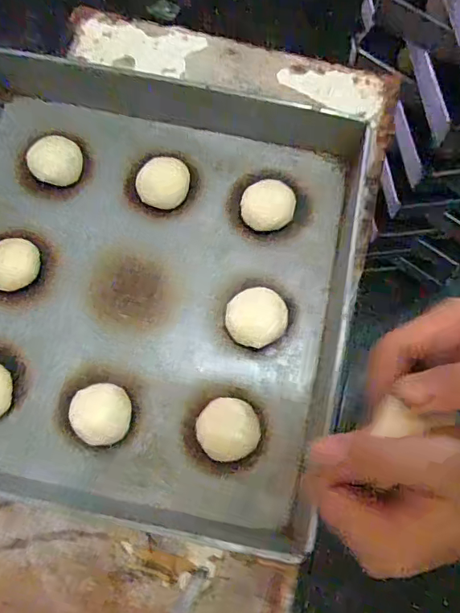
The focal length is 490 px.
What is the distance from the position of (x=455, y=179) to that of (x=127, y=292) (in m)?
0.642

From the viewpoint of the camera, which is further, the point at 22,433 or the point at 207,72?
the point at 207,72

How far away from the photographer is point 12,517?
0.439 meters

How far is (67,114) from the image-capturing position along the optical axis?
0.535 m

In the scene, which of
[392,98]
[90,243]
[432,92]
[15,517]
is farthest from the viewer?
[432,92]

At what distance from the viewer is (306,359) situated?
1.553 ft

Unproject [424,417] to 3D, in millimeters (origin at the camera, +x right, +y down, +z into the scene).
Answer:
(99, 57, 247)

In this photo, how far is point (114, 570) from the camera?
0.428 meters

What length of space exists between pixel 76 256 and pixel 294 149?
10.22 inches

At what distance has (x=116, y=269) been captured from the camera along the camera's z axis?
492 millimetres

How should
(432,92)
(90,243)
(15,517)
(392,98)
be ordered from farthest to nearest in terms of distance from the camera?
(432,92) > (392,98) > (90,243) > (15,517)

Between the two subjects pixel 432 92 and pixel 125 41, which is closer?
pixel 125 41

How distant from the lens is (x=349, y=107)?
0.558m

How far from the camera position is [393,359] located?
280 millimetres

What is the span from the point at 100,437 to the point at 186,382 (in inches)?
3.62

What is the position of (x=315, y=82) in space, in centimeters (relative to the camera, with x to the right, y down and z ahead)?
(9.8, -25.7, 55.7)

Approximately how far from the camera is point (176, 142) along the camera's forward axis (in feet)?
1.733

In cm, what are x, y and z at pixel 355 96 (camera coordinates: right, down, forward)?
(14.3, -24.1, 55.6)

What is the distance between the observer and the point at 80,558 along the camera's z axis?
0.432 m

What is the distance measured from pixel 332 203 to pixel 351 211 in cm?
2.2

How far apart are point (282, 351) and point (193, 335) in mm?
89

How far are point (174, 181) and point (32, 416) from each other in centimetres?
27.0
